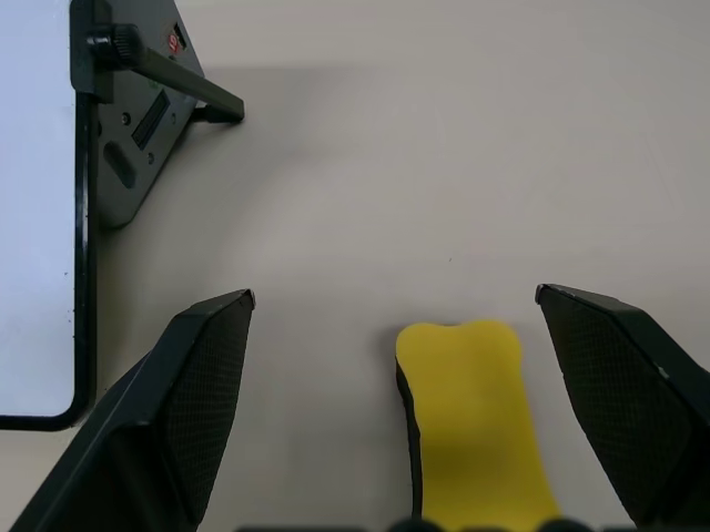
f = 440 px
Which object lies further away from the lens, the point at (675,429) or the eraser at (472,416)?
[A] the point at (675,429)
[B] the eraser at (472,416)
B
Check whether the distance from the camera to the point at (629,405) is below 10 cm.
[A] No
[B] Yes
B
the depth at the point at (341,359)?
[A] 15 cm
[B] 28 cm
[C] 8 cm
A
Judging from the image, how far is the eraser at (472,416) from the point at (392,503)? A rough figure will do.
3 cm
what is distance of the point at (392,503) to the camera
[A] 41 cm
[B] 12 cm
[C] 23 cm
B
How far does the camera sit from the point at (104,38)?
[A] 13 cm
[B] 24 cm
A
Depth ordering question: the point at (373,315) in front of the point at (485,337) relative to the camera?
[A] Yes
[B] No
B
